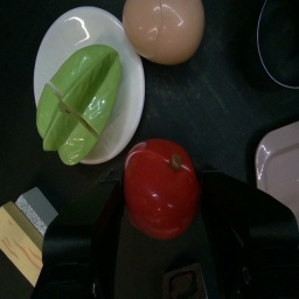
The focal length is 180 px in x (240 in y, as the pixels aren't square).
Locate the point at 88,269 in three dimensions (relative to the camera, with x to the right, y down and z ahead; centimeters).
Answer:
(-2.4, 3.4, 7.0)

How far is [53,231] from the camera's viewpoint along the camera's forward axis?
0.072m

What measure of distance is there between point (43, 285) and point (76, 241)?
0.016m

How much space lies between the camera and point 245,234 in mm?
76

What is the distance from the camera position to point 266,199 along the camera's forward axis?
0.277 ft

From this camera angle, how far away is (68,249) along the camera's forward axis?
0.070 metres

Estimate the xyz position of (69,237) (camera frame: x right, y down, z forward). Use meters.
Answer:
(-0.031, 0.026, 0.071)

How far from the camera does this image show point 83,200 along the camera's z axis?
0.092 meters

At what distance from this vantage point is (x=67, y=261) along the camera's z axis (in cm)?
7.0

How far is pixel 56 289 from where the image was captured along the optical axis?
0.214 ft

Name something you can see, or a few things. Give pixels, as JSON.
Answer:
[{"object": "red apple", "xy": [160, 187]}, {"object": "white plate", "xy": [51, 47]}]

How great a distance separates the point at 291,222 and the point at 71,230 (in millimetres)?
88

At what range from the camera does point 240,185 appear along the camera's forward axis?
98mm
